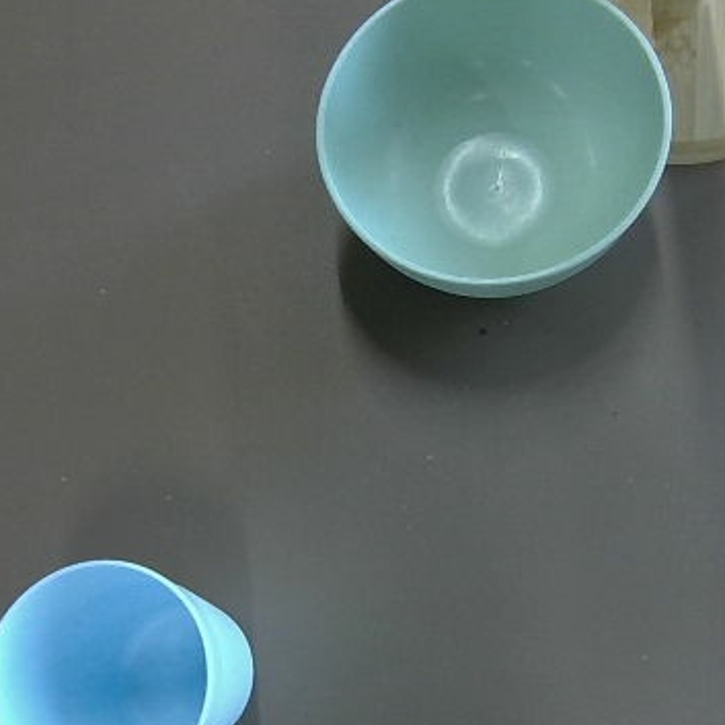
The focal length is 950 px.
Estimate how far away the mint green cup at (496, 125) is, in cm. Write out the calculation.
Real size ~ 13.2 cm
Edge pixels: (374, 248), (615, 7)
Apparent size = sqrt((615 - 374)**2 + (248 - 7)**2) = 341 px
Distance = focal length * real size / apparent size = 950 * 13.2 / 341 = 36.8 cm
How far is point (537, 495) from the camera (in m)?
0.383
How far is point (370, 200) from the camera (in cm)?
38.2
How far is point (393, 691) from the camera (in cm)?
37.1
